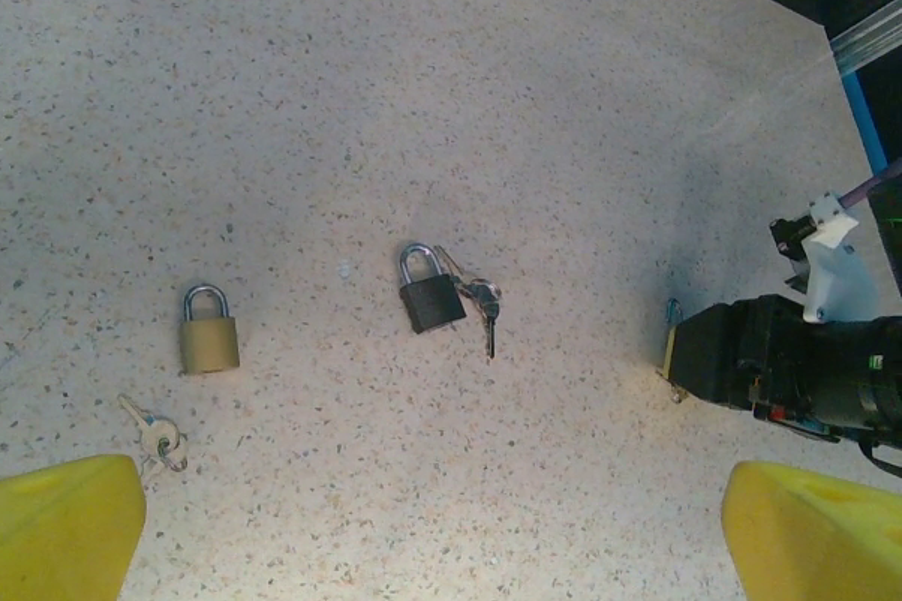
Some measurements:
After a quarter turn clockwise, is the brass padlock at x=210, y=348 below or above the dark padlock at x=433, y=306?
[A] below
[B] above
-> [B] above
To crop this photo so the brass padlock at x=210, y=348 is cut out but the dark padlock at x=433, y=306 stays in, which side should be trimmed: right or left?
[A] left
[B] right
-> [A] left
